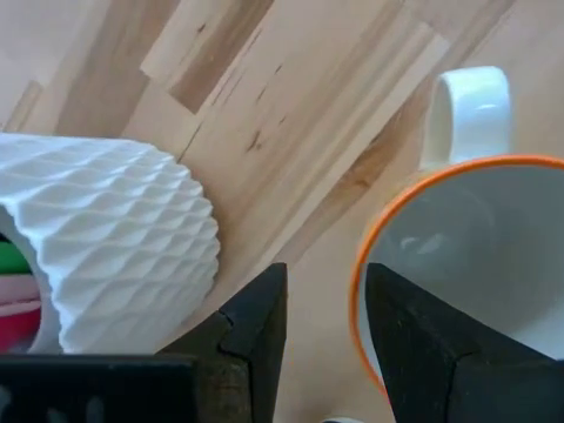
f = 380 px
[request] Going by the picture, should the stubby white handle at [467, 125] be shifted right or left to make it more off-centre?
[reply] right
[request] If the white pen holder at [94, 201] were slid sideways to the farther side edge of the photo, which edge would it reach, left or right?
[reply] right
